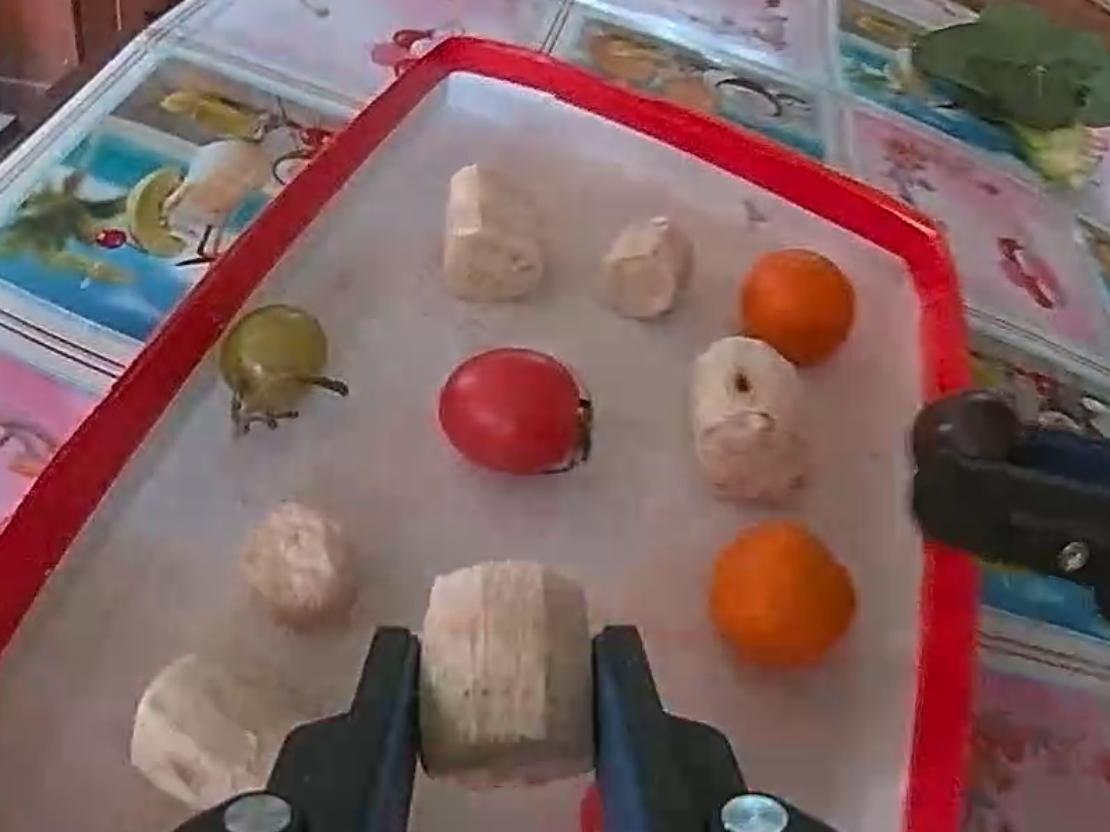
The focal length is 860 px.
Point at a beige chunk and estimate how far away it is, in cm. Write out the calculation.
Location: (509, 626)
Edges: (501, 563), (508, 783)
Apparent size = sqrt((508 - 501)^2 + (783 - 563)^2) = 220 px
Physical size ≈ 2.9 cm
Depth = focal length * physical size / apparent size = 860 * 2.9 / 220 = 11.3 cm
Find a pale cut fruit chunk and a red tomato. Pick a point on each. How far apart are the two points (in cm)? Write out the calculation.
Pale cut fruit chunk: at (493, 248), depth ≈ 22.9 cm
Red tomato: at (516, 411), depth ≈ 19.4 cm
Gap in the image plane ≈ 4.5 cm
Depth gap = 22.9 - 19.4 = 3.5 cm
Straight-line distance = sqrt(gap in the image plane^2 + depth gap^2) = sqrt(4.5^2 + 3.5^2) = 5.7 cm
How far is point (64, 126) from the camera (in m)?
0.251
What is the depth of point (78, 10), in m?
1.206
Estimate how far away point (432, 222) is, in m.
0.263
